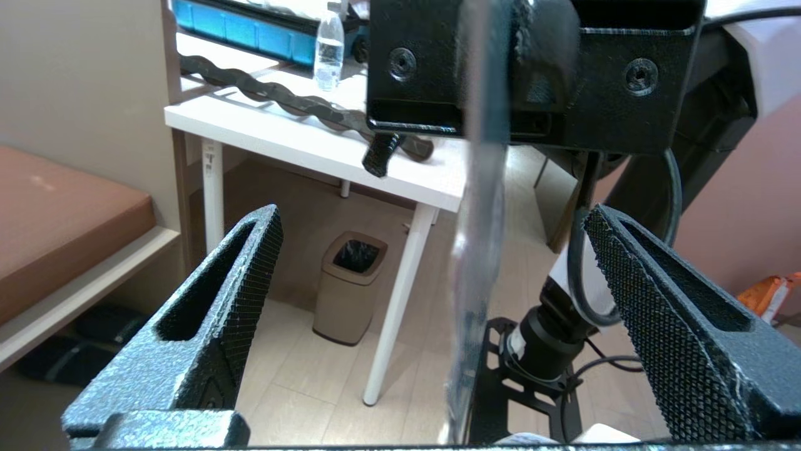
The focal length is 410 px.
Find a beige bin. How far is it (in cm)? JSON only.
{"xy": [346, 292], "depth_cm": 117.4}
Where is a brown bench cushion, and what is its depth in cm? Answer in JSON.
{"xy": [73, 215], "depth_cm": 75.2}
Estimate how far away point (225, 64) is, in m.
0.983
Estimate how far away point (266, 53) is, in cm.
110.4
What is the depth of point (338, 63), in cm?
90.3
